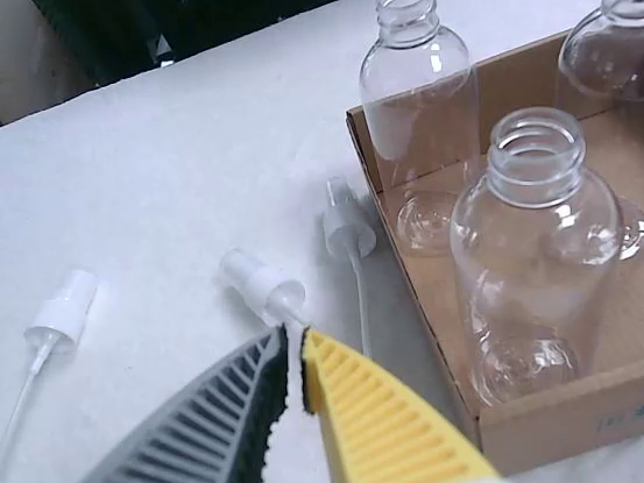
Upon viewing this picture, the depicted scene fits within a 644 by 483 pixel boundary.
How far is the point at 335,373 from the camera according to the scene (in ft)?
0.364

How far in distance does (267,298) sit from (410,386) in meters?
0.070

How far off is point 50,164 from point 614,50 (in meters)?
0.343

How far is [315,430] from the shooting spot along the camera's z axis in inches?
7.83

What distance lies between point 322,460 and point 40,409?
0.134 meters

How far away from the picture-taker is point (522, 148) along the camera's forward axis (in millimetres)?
118

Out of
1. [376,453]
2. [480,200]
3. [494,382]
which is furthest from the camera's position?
[494,382]

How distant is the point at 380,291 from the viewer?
0.228 m

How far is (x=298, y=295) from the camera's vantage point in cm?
23.2

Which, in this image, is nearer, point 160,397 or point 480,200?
point 480,200

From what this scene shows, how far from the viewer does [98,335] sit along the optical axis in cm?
25.6

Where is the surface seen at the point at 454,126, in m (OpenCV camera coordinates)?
(0.051, -0.044, 0.200)

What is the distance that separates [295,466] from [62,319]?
13.6cm

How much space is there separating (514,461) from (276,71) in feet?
0.950

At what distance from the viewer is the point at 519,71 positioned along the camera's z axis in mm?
240

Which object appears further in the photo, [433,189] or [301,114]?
[301,114]

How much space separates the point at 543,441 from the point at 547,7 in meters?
0.275

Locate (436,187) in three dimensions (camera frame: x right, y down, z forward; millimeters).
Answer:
(50, -23, 228)

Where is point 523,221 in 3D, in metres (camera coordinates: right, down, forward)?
(0.047, -0.005, 0.122)

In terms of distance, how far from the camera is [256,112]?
0.340 m

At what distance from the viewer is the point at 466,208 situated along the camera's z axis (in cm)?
13.2

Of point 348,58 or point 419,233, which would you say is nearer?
point 419,233

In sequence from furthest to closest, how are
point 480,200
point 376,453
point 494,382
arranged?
point 494,382 > point 480,200 > point 376,453
